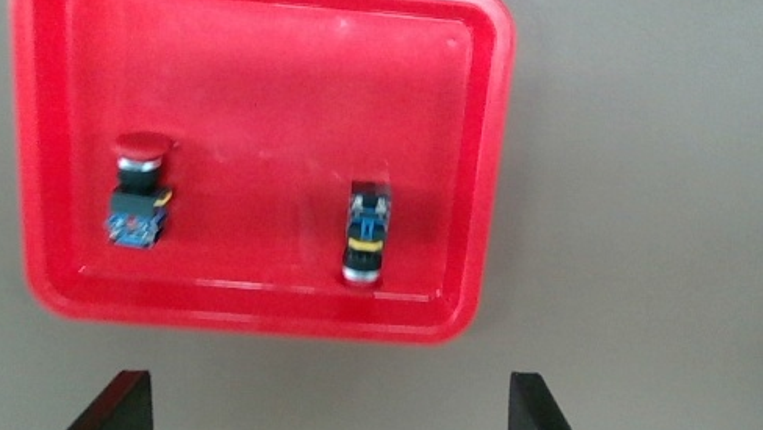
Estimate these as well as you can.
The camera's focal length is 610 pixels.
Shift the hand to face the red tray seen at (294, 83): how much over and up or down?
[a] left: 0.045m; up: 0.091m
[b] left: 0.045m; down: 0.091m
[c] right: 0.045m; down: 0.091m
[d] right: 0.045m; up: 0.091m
a

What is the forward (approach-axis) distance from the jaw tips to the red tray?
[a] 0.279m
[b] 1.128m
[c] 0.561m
a

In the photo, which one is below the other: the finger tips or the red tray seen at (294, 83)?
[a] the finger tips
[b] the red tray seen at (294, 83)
a

